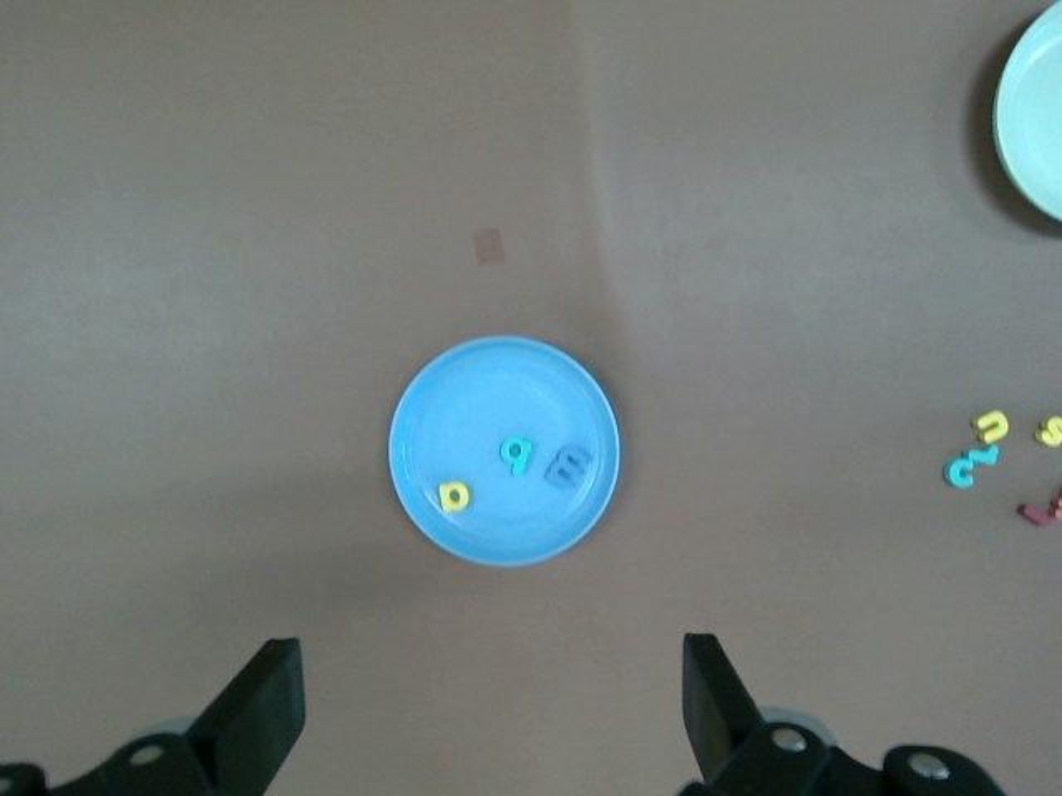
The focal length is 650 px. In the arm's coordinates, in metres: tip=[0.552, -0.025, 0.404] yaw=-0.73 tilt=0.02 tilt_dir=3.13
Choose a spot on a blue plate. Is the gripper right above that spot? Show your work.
Blue plate: pixel (503, 430)
Going straight down, the gripper lands at: (532, 429)
Gap right in the picture ≈ -0.025 m
Gap up in the picture ≈ 0.000 m
Picture right, in the arm's axes = (cos(yaw), sin(yaw)) = (cos(-0.73), sin(-0.73)) = (0.745, -0.667)
Picture up, in the arm's axes = (-sin(yaw), cos(yaw)) = (0.667, 0.745)
Move = gap right × picture right + gap up × picture up = -0.025 × (0.745, -0.667) + 0.000 × (0.667, 0.745) = (-0.019, 0.017) m
New position = tip + move = (0.552, -0.025) + (-0.019, 0.017) = (0.533, -0.008) m
Distance to move = √((-0.019)² + 0.017²) = 0.025 m
Lined up (within 0.02 m)? 0.025 ≥ 0.02, so no
